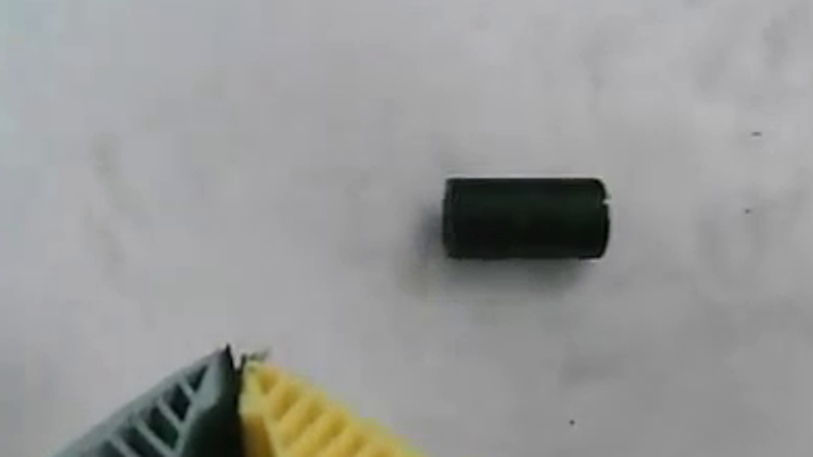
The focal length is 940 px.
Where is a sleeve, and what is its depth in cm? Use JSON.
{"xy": [524, 219], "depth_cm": 21.6}
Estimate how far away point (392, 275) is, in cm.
23.6
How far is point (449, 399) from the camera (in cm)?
22.3
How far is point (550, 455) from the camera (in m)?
0.22
